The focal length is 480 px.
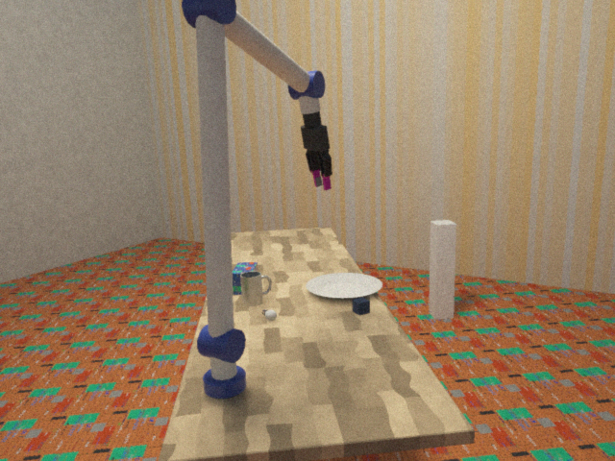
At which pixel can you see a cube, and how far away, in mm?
(360, 306), 1418 mm

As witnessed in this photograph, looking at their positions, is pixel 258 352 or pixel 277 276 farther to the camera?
pixel 277 276

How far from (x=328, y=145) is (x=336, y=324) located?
1.644 ft

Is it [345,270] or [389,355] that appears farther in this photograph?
[345,270]

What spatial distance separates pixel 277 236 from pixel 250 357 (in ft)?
4.243

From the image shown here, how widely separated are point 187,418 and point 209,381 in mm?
88

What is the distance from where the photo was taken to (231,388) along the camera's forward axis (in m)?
1.014

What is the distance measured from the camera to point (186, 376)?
3.669ft

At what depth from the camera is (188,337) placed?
280.0cm

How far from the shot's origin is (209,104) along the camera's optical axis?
0.932 metres

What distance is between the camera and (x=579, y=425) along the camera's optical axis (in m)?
1.871

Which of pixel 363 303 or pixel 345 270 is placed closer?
pixel 363 303

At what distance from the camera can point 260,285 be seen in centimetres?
153.5

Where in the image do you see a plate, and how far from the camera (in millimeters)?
[344, 285], 1673 millimeters

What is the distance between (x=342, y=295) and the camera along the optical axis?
158.2 centimetres

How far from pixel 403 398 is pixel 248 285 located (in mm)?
667

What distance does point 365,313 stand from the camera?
143.0 centimetres

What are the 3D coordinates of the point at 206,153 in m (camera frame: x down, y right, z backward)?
(-0.152, -0.199, -0.949)

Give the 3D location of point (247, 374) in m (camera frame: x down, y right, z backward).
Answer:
(0.332, -0.139, -1.116)

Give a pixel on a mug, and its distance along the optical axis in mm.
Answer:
(253, 288), 1516 mm
